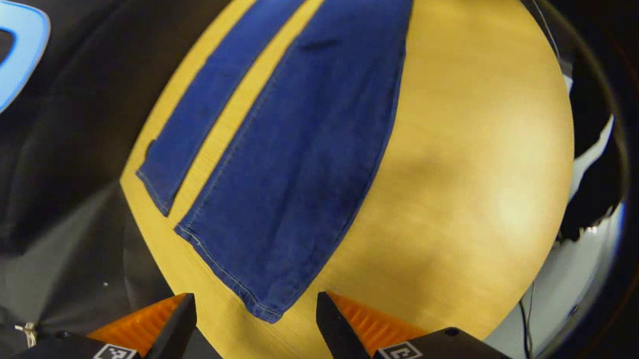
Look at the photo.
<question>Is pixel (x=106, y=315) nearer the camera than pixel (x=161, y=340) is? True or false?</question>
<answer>false</answer>
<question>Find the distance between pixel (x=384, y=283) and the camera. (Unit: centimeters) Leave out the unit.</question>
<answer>17.0</answer>
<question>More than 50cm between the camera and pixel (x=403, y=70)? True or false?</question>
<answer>false</answer>
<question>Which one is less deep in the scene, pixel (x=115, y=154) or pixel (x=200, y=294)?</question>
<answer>pixel (x=200, y=294)</answer>
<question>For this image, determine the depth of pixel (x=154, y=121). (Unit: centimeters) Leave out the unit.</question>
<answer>48.0</answer>
